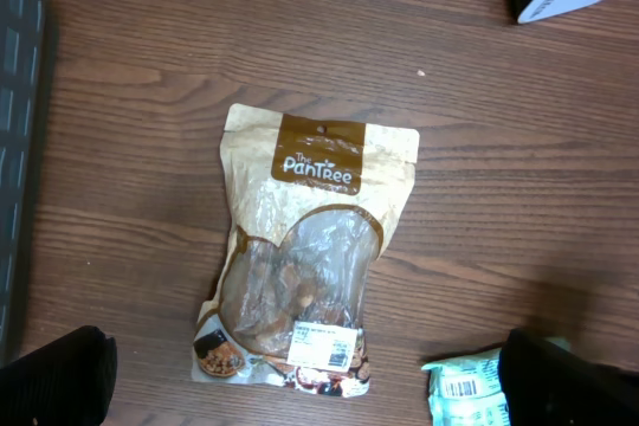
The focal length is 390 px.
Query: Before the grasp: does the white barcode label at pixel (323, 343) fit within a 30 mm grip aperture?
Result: no
